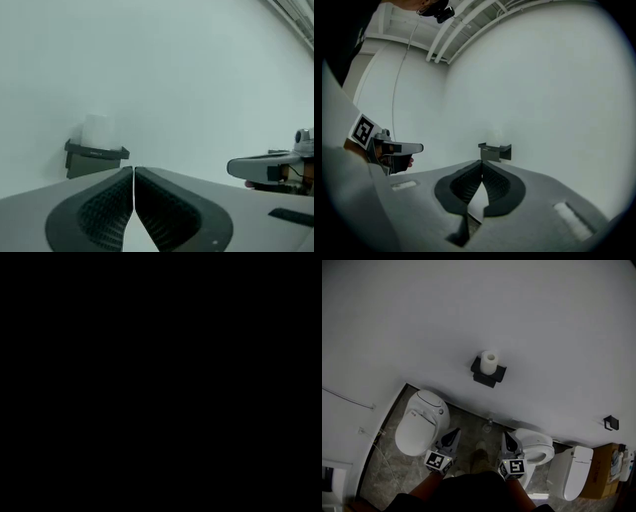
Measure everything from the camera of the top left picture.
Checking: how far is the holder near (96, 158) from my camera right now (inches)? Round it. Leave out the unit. 15
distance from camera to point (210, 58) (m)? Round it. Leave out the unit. 0.70
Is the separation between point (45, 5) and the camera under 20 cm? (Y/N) N.
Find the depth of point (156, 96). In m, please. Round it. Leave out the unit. 0.56
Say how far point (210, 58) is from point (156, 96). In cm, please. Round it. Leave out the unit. 37
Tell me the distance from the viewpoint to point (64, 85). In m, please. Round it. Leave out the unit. 0.41
